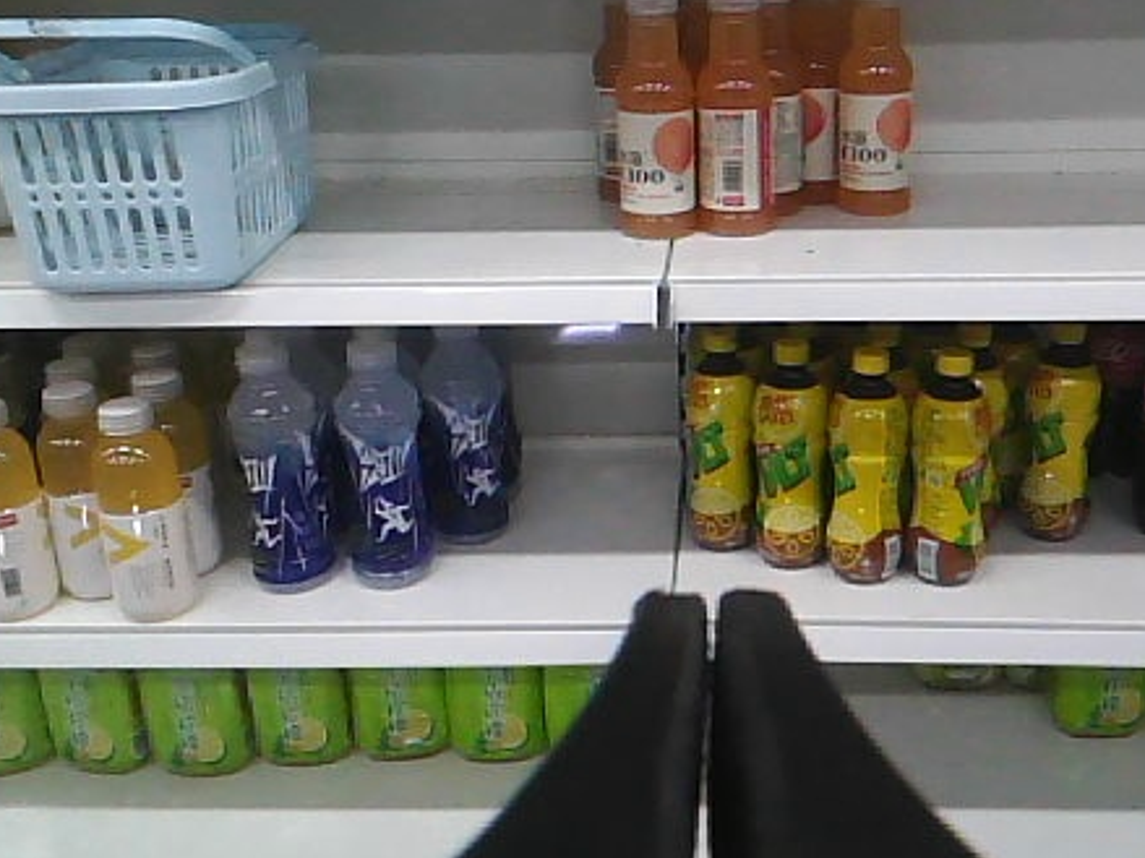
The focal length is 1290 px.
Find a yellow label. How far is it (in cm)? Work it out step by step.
Location: (786, 410)
Opposite edges: (757, 473), (822, 473)
Apparent span = 822 - 757 = 65 px
Physical span ≈ 5.6 cm
Distance from the camera = focal length × physical span / apparent span = 1290 × 5.6 / 65 = 111.1 cm
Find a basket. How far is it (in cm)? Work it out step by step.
Location: (149, 142)
Opposite edges: (135, 19), (135, 290)
Apparent span = 290 - 19 = 271 px
Physical span ≈ 19.1 cm
Distance from the camera = focal length × physical span / apparent span = 1290 × 19.1 / 271 = 90.9 cm
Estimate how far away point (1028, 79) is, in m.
1.235
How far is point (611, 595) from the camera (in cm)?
110.7
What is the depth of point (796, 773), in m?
0.084
